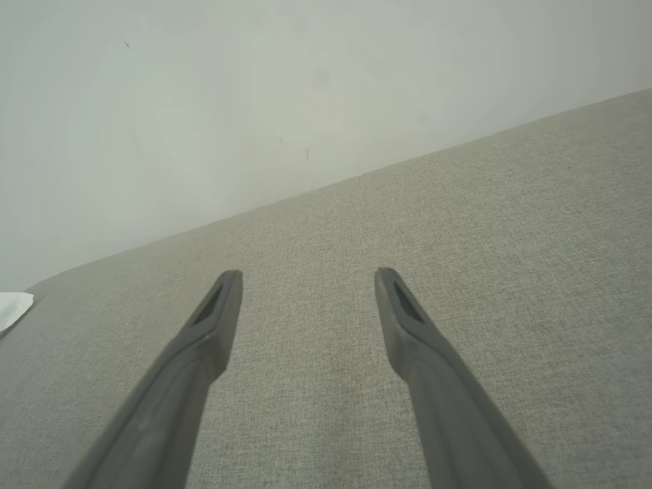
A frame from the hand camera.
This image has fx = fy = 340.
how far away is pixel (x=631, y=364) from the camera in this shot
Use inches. 5.6 inches
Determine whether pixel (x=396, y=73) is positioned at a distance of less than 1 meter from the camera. Yes
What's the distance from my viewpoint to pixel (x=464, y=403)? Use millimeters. 64 millimeters
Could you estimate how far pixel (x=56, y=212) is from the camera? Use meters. 0.662 meters
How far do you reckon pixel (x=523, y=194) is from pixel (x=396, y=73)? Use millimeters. 315 millimeters
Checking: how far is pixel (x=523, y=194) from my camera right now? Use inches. 10.2 inches
